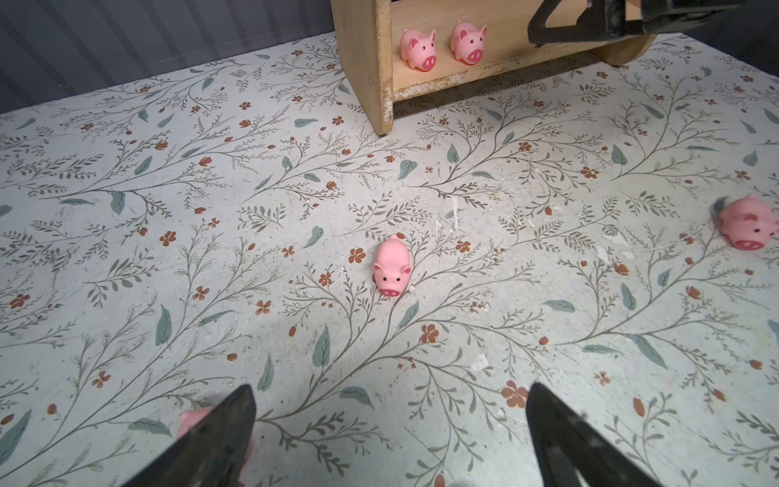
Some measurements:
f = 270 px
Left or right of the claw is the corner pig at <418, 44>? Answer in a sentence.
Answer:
To reach the corner pig at <418, 44>, the hand has to go right.
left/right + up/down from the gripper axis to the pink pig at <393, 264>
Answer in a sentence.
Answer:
The alignment correction needed for the pink pig at <393, 264> in the gripper frame is 0.6 centimeters right and 3.2 centimeters down.
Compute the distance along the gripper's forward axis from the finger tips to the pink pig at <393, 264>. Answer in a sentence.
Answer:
The forward distance from the fingertips along the tool axis to the pink pig at <393, 264> is 13.9 centimeters.
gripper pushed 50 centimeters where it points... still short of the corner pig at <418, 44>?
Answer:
nope
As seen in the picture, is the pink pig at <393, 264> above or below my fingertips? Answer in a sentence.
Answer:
The pink pig at <393, 264> appears above the fingertips in the picture.
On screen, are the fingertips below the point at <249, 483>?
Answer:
Nope.
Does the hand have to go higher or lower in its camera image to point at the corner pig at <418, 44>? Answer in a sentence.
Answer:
For pointing at the corner pig at <418, 44>, the required shift in the wrist image is up.
